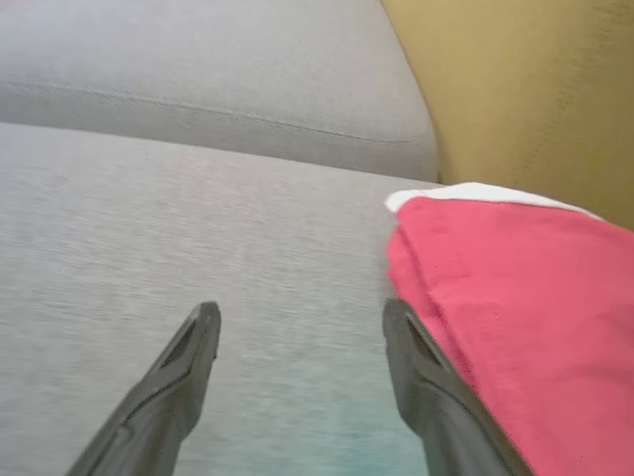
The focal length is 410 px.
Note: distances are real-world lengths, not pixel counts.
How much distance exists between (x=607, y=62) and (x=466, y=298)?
338mm

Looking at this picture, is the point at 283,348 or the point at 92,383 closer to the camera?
the point at 92,383

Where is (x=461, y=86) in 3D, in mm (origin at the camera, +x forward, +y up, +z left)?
(567, 198, -191)

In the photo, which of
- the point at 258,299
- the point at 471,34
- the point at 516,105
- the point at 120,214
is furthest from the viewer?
the point at 471,34

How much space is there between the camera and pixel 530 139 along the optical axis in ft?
1.420

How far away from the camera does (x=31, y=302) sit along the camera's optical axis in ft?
0.489

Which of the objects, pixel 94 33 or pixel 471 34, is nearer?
pixel 94 33

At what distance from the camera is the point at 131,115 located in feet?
1.363

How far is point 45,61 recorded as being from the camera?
42.6cm

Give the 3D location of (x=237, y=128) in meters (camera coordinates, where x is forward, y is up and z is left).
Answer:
(0.424, 0.111, 0.081)

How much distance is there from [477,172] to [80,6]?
56.4cm

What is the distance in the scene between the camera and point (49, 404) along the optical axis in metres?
0.120

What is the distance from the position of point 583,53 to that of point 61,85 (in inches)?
19.49

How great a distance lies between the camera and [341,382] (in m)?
0.148

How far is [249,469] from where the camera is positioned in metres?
0.117

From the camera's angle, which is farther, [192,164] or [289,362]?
[192,164]

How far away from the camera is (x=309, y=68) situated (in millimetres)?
504

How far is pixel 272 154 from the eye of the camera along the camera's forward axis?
43.0 cm

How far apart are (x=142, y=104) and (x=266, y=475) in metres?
0.397

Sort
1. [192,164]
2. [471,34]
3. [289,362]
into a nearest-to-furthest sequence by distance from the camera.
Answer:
[289,362] → [192,164] → [471,34]

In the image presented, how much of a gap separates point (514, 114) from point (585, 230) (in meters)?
0.313

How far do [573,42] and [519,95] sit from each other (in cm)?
6.8

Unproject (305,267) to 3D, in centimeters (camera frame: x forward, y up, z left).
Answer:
(19.6, -1.5, 0.5)
